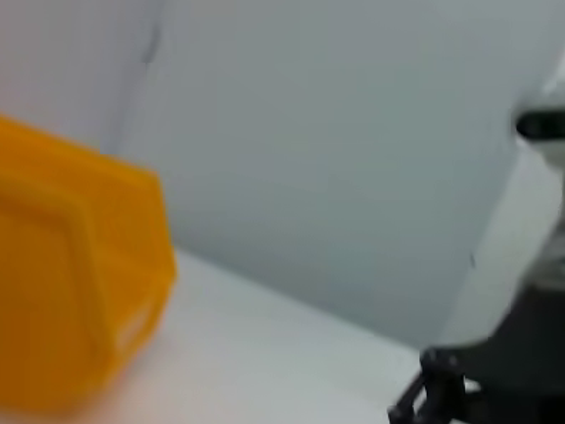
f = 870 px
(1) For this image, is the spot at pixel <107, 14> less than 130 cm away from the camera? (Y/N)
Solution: Y
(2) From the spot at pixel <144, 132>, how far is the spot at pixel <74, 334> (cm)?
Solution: I get 49.6 cm.
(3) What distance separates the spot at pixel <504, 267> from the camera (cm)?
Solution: 255.2 cm, roughly.
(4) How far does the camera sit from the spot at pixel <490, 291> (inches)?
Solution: 101.0 in, roughly.
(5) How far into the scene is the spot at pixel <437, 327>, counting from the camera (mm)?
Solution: Roughly 930 mm from the viewpoint.
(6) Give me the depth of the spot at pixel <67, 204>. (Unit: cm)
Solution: Roughly 40.9 cm.
